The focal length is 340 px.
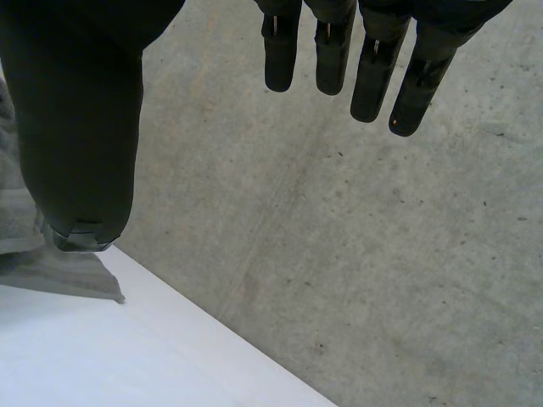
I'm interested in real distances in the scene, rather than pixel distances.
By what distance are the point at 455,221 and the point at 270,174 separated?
14.12 inches

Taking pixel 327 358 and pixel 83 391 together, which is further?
pixel 327 358

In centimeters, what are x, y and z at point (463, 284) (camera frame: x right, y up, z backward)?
(33.2, -14.3, -56.4)

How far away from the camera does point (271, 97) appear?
72.5 cm

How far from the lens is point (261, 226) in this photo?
0.702 meters

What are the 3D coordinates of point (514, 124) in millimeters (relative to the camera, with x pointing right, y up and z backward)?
(418, 130, -562)

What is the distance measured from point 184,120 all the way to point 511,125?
0.660 metres

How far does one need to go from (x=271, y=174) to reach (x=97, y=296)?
399mm

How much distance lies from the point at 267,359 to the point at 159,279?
30.5 cm

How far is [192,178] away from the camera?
2.542 feet

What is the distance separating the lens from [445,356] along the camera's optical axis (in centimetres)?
56.2

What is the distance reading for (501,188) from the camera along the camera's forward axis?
0.559m

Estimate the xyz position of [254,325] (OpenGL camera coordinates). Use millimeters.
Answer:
(-28, -256, -685)

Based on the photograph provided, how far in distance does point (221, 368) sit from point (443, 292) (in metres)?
0.398

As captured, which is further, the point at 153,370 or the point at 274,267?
the point at 274,267

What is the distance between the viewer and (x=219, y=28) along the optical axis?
2.588ft

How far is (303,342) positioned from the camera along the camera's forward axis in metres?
0.648

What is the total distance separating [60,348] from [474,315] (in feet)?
2.049

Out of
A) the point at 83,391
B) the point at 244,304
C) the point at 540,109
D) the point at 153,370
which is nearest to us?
the point at 83,391

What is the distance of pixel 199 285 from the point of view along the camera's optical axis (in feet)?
2.424

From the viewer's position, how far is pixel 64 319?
18.83 inches

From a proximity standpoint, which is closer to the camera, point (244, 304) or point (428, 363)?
point (428, 363)

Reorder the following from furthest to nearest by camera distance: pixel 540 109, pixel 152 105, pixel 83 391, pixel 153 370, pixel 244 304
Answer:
pixel 152 105 > pixel 244 304 > pixel 540 109 > pixel 153 370 > pixel 83 391
